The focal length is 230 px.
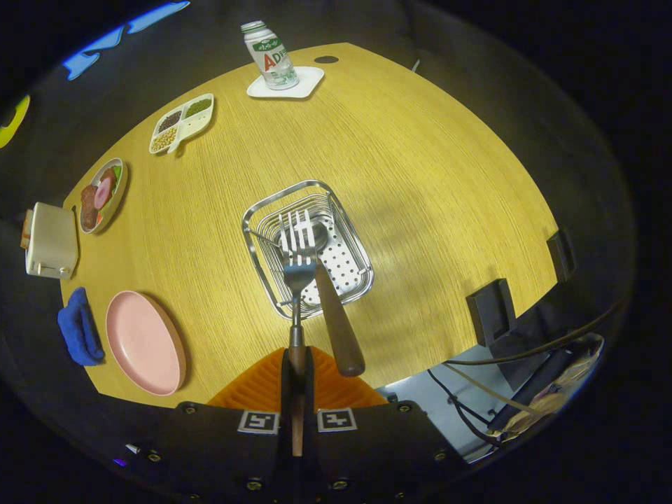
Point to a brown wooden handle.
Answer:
(339, 329)

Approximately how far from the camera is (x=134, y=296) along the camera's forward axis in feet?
0.809

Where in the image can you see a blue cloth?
(80, 327)

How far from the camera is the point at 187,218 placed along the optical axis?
285 millimetres

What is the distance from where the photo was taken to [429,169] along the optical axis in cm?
27.3

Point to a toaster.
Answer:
(50,242)

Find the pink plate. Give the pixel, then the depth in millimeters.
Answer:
[143, 342], 240 millimeters

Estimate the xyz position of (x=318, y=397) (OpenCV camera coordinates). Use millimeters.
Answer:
(-4, 75, 81)

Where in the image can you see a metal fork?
[297,266]

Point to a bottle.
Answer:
(270, 54)

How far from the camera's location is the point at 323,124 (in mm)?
294

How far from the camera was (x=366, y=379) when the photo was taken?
22.9cm

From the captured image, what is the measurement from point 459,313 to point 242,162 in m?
0.384

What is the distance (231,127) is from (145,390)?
59.0 centimetres

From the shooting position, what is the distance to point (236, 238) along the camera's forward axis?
0.275 meters

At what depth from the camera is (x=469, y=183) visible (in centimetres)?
26.8

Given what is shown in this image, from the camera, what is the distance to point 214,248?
0.898 ft

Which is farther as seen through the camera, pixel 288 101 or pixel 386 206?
pixel 288 101

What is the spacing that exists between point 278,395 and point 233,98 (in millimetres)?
537

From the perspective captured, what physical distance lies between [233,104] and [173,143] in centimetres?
14.9

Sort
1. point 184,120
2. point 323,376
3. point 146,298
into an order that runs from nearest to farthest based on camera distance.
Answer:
point 323,376
point 146,298
point 184,120

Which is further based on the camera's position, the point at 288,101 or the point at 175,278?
the point at 288,101

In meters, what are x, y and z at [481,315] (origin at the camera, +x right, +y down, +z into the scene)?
(0.179, 0.083, 0.217)
